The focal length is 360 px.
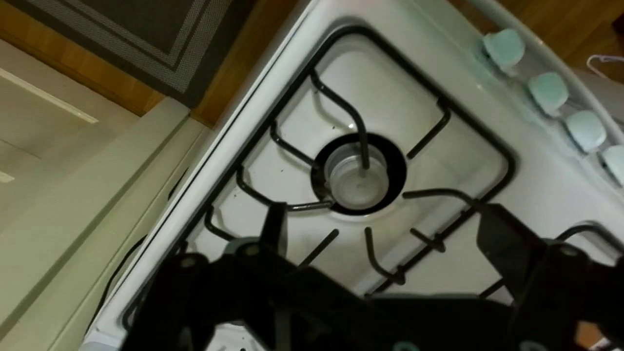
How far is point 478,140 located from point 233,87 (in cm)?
101.2

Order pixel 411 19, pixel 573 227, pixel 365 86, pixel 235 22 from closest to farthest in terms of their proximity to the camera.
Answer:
pixel 411 19
pixel 365 86
pixel 573 227
pixel 235 22

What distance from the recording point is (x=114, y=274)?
62.3 centimetres

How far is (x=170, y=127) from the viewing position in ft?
3.578

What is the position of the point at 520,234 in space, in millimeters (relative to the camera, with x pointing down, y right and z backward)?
(21, 74, -129)

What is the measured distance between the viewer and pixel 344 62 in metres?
0.315

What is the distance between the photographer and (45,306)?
0.527m

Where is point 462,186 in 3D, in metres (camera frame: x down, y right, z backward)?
(0.011, 0.159, -0.383)

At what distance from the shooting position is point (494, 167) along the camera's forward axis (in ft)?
1.217

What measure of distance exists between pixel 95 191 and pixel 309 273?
0.766 m

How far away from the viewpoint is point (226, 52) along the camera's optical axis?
1.168 metres

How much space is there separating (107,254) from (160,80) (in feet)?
2.432

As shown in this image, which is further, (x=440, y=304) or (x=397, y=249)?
(x=397, y=249)

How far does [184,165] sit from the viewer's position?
39.82 inches

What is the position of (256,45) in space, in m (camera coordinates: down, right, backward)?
(-0.427, -0.189, -1.158)

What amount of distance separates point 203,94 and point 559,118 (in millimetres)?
1086

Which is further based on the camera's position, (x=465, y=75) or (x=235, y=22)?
(x=235, y=22)

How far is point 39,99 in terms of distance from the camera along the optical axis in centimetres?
104.3

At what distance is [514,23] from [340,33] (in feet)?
0.879

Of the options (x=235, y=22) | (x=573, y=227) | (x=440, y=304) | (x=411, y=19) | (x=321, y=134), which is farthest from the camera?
(x=235, y=22)

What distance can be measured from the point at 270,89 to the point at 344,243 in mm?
201

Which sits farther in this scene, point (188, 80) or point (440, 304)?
point (188, 80)

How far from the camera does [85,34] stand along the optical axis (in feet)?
3.733
